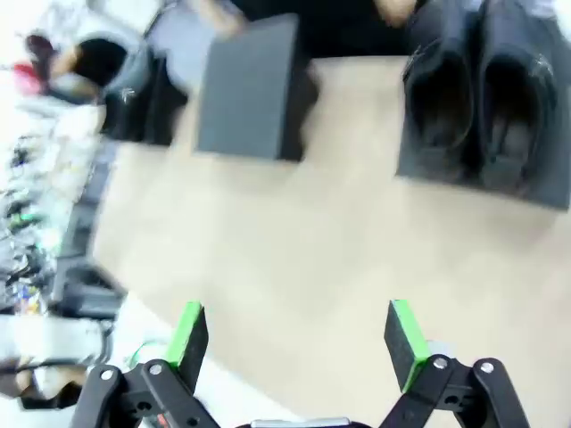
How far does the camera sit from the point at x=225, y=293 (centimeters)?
About 55.4 cm.
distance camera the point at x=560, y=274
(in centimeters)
About 27.4 cm.
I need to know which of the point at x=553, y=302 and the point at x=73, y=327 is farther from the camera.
The point at x=73, y=327.
